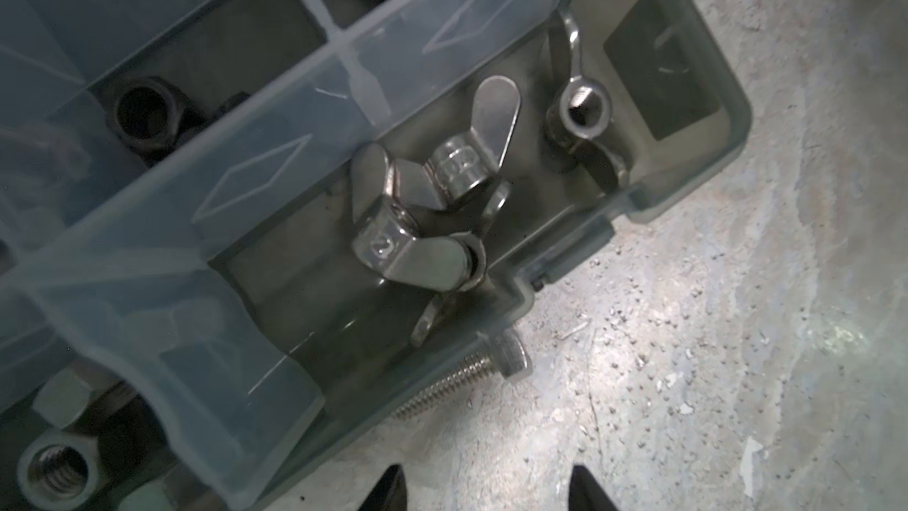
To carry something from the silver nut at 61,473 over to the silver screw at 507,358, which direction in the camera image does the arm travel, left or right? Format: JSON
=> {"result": "right"}
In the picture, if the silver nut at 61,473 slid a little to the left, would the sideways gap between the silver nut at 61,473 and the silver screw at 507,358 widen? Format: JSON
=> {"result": "yes"}
